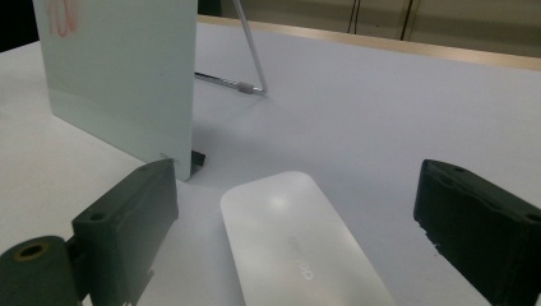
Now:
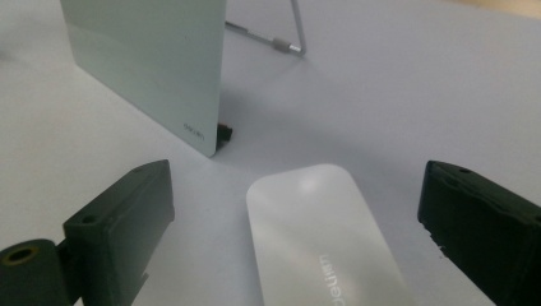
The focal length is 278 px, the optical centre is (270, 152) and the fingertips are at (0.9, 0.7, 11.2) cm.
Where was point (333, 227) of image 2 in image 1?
[302, 222]
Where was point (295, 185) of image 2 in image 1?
[264, 191]
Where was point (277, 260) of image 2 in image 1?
[251, 251]
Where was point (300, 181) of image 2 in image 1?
[269, 187]
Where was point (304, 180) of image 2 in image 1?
[272, 186]
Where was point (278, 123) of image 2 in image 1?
[247, 148]
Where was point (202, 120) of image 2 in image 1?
[176, 146]
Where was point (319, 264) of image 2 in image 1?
[290, 253]
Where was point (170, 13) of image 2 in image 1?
[147, 55]
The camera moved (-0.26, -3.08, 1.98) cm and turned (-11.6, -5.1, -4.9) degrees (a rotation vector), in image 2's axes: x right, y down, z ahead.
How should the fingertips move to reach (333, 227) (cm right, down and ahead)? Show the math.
Match in image 1: (302, 222)
Lens distortion: small
With the camera's turn undone = (302, 222) rotated by (11.6, 5.1, 4.9) degrees = (322, 168)
Disparity in y = 168 − 227 = -59 px
Pixels from centre = 168 − 152 = 16 px
Depth = (focal length × move down − pixels from centre × move ahead) / disparity = (278 × (-3.08) − 16 × 1.98) / (-59) = (-856.24 − 31.68) / (-59) = -887.92 / (-59) = 15.0 cm
Right of the camera = (x − centre x) × depth / focal length = (333 − 270) × 15.0 / 278 = 3.4 cm
Down from the camera = (y − centre y) × depth / focal length = (227 − 152) × 15.0 / 278 = 4.0 cm
Offset = (right, down, depth) − fingertips = (3.4, 4.0, 15.0) − (0.9, 0.7, 11.2) = (2.5, 3.3, 3.8) cm
Between the fingers? no
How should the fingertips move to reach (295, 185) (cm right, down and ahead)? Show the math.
Match in image 1: (264, 191)
Lens distortion: small
With the camera's turn undone = (264, 191) rotated by (11.6, 5.1, 4.9) degrees = (288, 135)
Disparity in y = 135 − 185 = -50 px
Pixels from centre = 135 − 152 = -17 px
Depth = (focal length × move down − pixels from centre × move ahead) / disparity = (278 × (-3.08) − (-17) × 1.98) / (-50) = (-856.24 − (-33.66)) / (-50) = -822.58 / (-50) = 16.5 cm
Right of the camera = (x − centre x) × depth / focal length = (295 − 270) × 16.5 / 278 = 1.5 cm
Down from the camera = (y − centre y) × depth / focal length = (185 − 152) × 16.5 / 278 = 2.0 cm
Offset = (right, down, depth) − fingertips = (1.5, 2.0, 16.5) − (0.9, 0.7, 11.2) = (0.6, 1.3, 5.3) cm
Between the fingers? no
